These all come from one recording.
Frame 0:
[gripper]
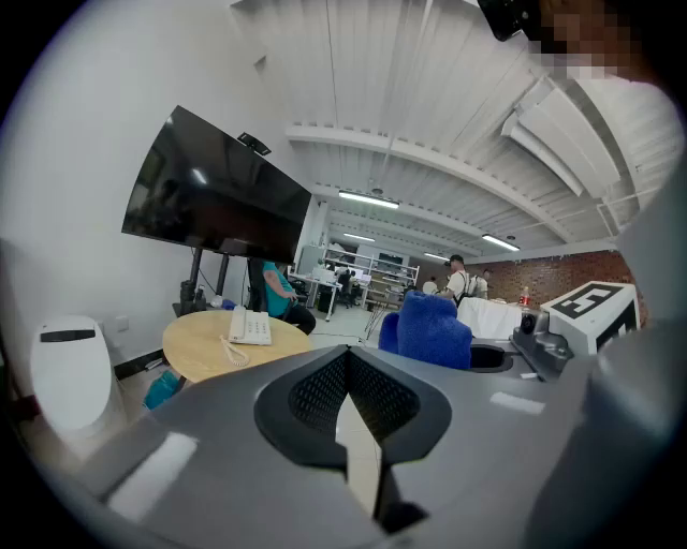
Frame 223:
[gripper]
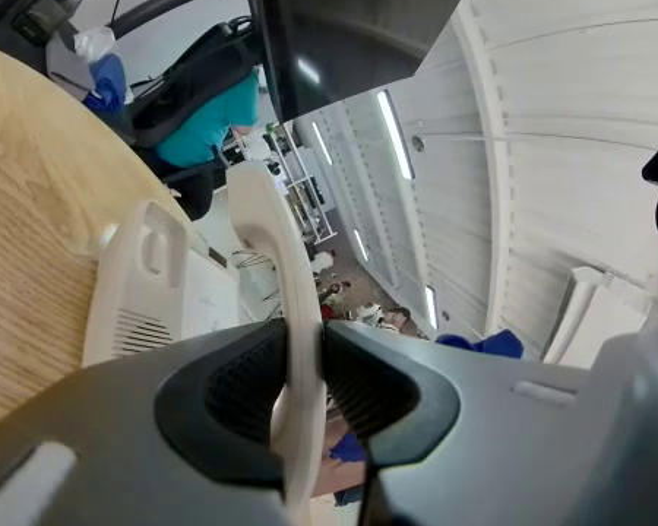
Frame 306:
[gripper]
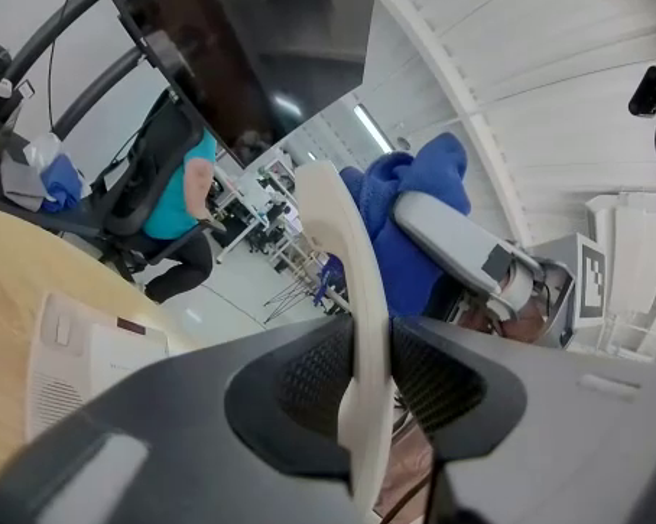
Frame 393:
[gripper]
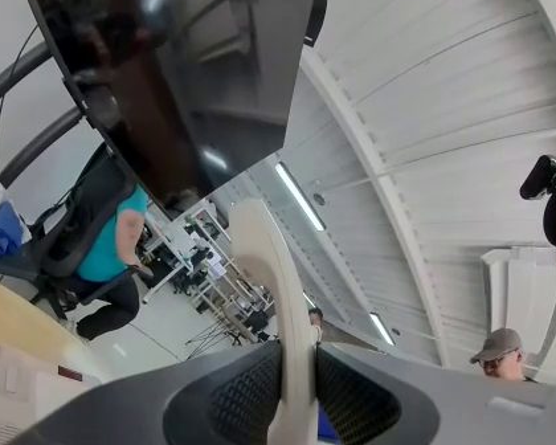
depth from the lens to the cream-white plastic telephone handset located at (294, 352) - 3.5 inches
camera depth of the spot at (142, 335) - 63.9 inches
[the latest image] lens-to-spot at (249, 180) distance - 183.6 inches
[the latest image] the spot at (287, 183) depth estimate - 111.1 inches
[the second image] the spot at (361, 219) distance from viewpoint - 187.8 inches
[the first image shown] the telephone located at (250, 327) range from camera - 22.8 inches
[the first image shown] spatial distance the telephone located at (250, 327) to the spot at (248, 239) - 26.9 inches
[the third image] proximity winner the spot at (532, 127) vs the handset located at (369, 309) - the handset located at (369, 309)
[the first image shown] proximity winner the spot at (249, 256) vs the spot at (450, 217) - the spot at (249, 256)
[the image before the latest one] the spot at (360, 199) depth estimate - 5.4 inches
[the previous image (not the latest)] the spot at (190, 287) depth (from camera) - 48.4 inches
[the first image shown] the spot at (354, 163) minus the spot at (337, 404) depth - 96.8 inches
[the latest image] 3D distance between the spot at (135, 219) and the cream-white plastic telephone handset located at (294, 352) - 34.5 inches
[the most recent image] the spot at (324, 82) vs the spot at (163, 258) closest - the spot at (324, 82)
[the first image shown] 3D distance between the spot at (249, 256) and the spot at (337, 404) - 46.9 inches
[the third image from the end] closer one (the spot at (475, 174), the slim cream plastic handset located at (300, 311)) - the slim cream plastic handset located at (300, 311)
